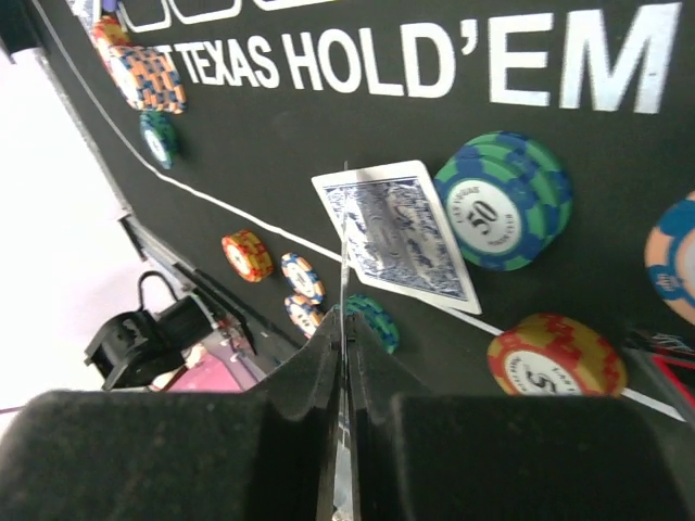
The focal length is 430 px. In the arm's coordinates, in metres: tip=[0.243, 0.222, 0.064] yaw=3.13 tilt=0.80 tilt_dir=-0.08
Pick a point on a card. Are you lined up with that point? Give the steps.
Card: pixel (404, 250)
Where the gripper would land if lowered straight down: (427, 255)
Offset right in the picture: about -0.015 m
Offset up in the picture: about -0.010 m
Picture right, in the arm's axes = (cos(yaw), sin(yaw)) = (cos(3.13), sin(3.13)) = (-1.000, 0.012)
Picture up, in the arm's axes = (-sin(yaw), cos(yaw)) = (-0.012, -1.000)
Move = offset right * picture right + offset up * picture up = -0.015 * (-1.000, 0.012) + (-0.010) * (-0.012, -1.000) = (0.015, 0.010) m
New position = tip + move = (0.243, 0.222) + (0.015, 0.010) = (0.258, 0.232) m
Length of the move = sqrt(0.015^2 + 0.010^2) = 0.018 m
Lined up (within 0.02 m)? 0.018 < 0.02, so yes
